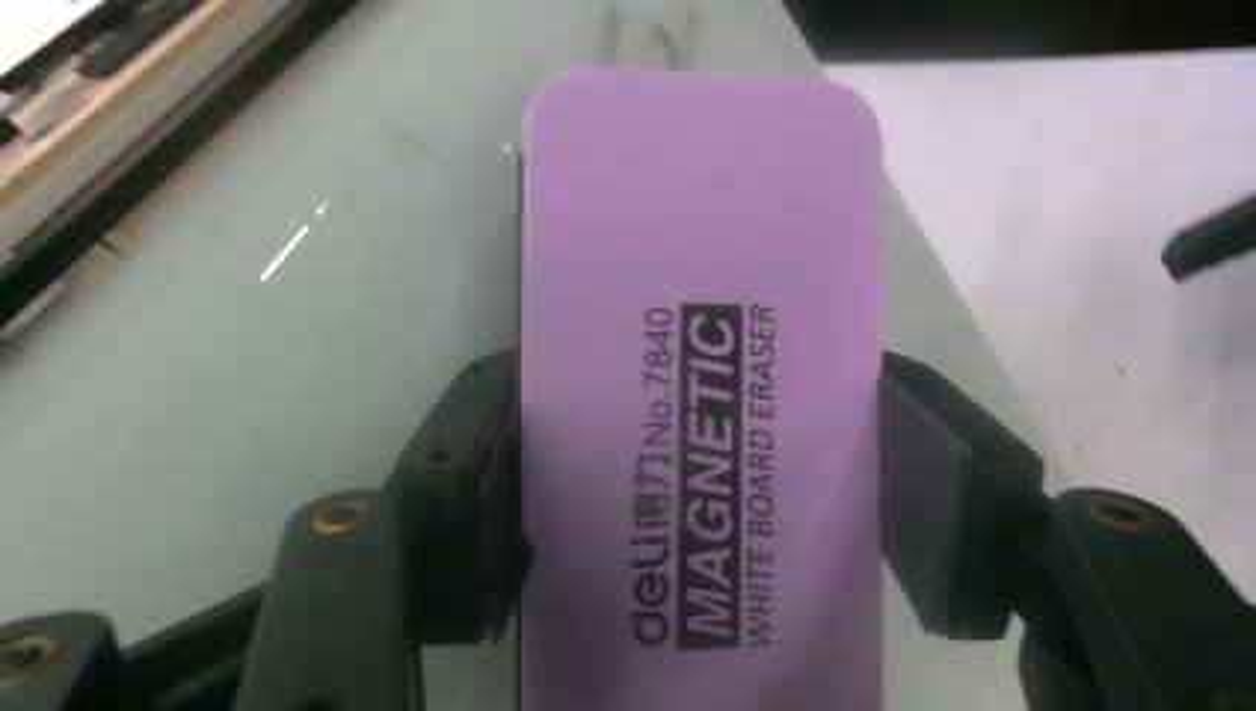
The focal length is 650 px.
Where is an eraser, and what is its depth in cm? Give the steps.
Pixel: (697, 268)
Opposite edges: (522, 389), (875, 389)
Apparent span = 875 - 522 = 353 px
Physical span ≈ 4.9 cm
Distance from the camera = focal length · physical span / apparent span = 650 · 4.9 / 353 = 9.0 cm
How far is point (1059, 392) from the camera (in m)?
0.304
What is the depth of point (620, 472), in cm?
8.7
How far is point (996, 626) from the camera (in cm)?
7.5
